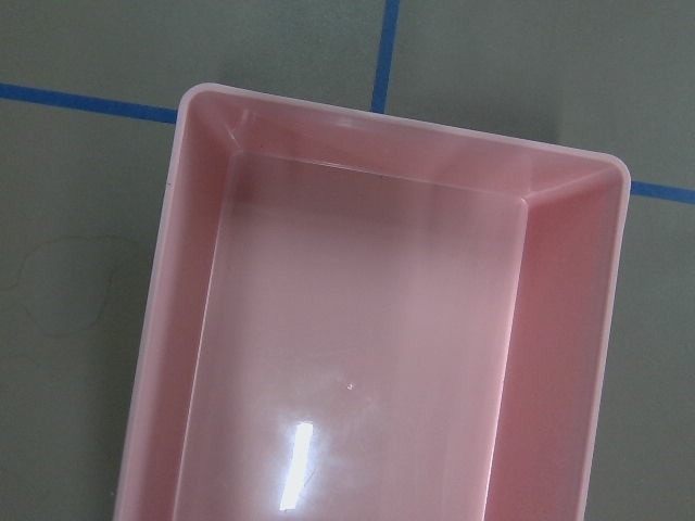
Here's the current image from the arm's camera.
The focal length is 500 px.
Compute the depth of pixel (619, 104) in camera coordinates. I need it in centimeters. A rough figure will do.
Roughly 38 centimeters from the viewpoint.
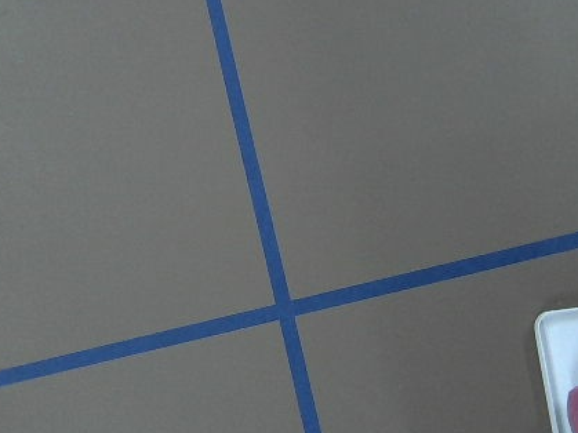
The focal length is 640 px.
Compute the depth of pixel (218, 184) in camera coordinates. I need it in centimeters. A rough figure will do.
Roughly 42 centimeters from the viewpoint.
